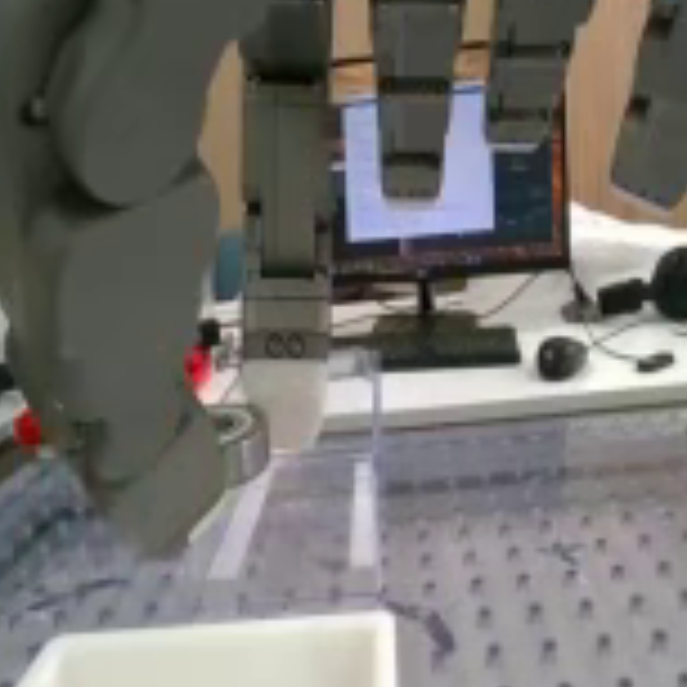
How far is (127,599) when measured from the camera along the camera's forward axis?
33.1 cm

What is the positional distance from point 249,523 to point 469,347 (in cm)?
63.3

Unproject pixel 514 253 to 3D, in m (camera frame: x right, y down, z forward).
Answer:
(0.307, -0.121, 1.092)

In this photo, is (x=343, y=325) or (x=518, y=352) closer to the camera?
(x=518, y=352)

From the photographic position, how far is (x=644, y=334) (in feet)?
3.27

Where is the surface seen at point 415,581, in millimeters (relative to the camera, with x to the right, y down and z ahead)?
(38, 94, 317)

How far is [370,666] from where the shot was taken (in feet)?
0.61

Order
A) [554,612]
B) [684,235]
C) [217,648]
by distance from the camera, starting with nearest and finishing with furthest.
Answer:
[217,648], [554,612], [684,235]

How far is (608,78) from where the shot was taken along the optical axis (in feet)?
8.00

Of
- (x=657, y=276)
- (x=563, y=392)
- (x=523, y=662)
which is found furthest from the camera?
(x=657, y=276)

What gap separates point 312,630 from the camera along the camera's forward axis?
0.19 metres

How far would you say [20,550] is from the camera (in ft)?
1.28

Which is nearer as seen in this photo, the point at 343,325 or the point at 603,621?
the point at 603,621

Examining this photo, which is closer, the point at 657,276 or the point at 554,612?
the point at 554,612

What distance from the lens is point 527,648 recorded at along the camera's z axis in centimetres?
26.2

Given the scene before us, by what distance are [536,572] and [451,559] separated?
0.151 ft

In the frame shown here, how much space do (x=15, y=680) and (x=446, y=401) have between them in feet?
1.93

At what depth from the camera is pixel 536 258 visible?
1.08m

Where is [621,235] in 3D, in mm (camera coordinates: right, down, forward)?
(530, -154, 1143)

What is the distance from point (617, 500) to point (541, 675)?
0.513 ft

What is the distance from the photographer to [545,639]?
26.5 cm

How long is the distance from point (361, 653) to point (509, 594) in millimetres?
137

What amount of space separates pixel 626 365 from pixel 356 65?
2.055ft
